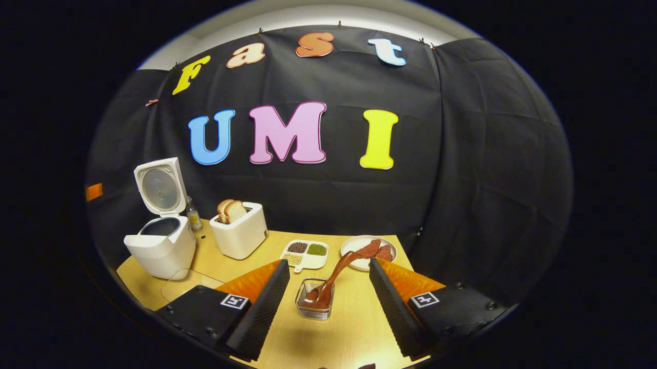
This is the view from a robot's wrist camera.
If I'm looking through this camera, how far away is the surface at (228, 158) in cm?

around 68.4 centimeters

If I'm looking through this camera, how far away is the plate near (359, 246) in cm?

around 56.0 centimeters

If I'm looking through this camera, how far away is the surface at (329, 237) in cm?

around 64.3 centimeters

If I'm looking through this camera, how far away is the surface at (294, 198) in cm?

around 74.0 centimeters

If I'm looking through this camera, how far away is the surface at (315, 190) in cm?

around 72.8 centimeters

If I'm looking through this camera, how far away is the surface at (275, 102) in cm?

around 60.9 centimeters

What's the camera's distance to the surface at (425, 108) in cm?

around 60.6 centimeters

